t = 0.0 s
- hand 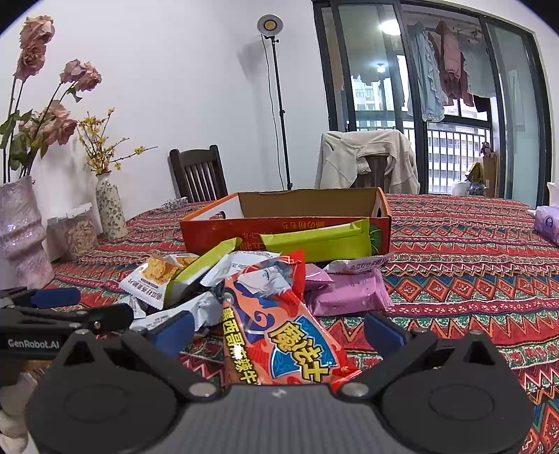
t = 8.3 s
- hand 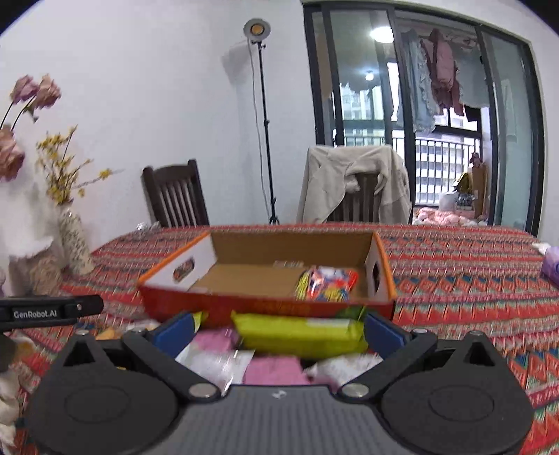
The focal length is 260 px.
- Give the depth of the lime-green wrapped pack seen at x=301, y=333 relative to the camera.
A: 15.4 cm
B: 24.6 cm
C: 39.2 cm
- B: 24.6 cm
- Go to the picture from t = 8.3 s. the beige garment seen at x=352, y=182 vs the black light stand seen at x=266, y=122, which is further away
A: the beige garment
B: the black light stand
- B: the black light stand
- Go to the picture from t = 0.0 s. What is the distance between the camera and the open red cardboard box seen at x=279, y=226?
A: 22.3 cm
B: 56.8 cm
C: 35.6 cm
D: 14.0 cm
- C: 35.6 cm
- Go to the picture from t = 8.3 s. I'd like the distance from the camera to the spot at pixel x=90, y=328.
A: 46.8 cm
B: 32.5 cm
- B: 32.5 cm
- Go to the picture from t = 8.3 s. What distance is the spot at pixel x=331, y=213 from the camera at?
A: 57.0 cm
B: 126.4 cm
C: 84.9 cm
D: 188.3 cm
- B: 126.4 cm
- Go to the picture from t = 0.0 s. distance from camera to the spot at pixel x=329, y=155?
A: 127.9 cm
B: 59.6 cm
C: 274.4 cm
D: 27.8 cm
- A: 127.9 cm
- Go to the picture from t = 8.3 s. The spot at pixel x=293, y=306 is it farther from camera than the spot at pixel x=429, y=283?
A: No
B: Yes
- A: No
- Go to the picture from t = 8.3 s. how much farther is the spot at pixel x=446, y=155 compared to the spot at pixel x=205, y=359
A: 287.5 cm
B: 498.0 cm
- A: 287.5 cm
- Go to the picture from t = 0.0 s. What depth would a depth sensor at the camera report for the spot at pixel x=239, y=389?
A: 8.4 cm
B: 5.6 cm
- B: 5.6 cm
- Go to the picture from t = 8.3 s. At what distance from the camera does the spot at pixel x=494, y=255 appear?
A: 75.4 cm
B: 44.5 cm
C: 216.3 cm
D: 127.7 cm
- B: 44.5 cm
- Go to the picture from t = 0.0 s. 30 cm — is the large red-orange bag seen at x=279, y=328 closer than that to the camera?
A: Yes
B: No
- A: Yes
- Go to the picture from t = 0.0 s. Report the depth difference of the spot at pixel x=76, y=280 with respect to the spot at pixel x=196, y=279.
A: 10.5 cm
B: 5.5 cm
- A: 10.5 cm
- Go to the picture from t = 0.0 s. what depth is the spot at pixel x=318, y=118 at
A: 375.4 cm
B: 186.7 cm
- B: 186.7 cm
